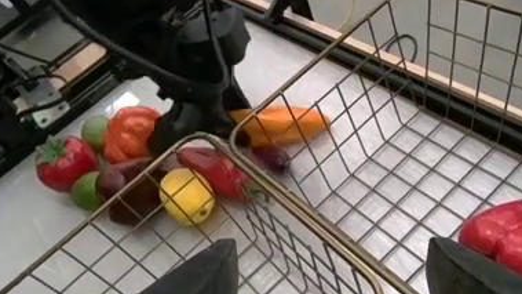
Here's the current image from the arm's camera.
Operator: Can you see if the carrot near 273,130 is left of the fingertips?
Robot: Yes.
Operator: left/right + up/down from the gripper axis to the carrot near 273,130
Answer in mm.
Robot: Go 32mm left and 60mm down.
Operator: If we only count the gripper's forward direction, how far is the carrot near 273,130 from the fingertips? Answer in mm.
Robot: Around 371mm to go.
